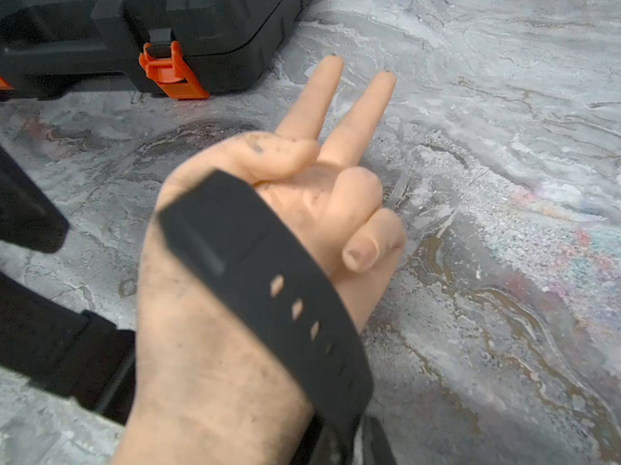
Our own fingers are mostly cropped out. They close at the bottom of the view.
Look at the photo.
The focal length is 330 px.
Query: What's the fingertip-to-target distance if the target is the black tool case at column 121, row 19 in inches? Digits only.
Result: 13.4
